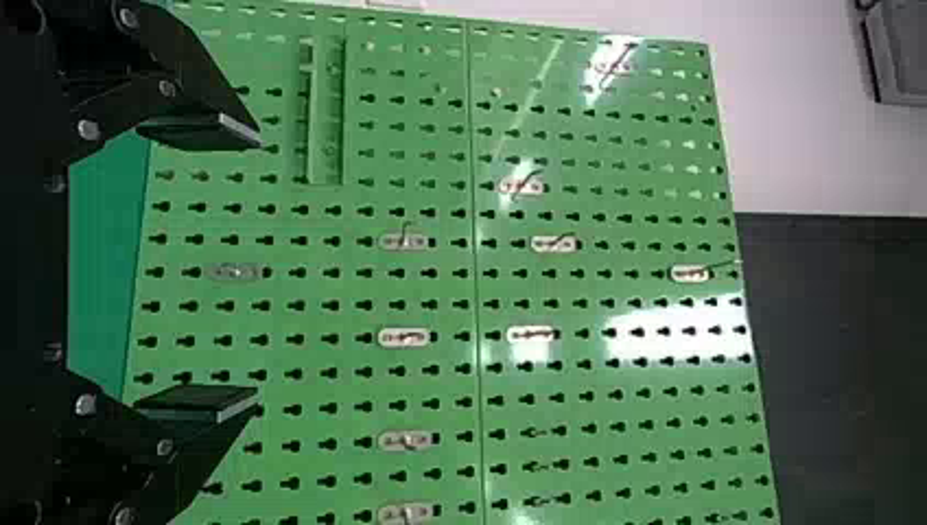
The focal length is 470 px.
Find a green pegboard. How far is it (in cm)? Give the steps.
Position in the image: (573, 386)
Edge pixels: (141, 263), (735, 263)
Size in pixels = 735 − 141 = 594 px
Physical size ≈ 109.1 cm
Distance = focal length × physical size ÷ size in pixels = 470 × 109.1 ÷ 594 = 86.3 cm
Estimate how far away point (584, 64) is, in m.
0.981
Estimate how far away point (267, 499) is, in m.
0.722
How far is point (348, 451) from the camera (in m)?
0.755
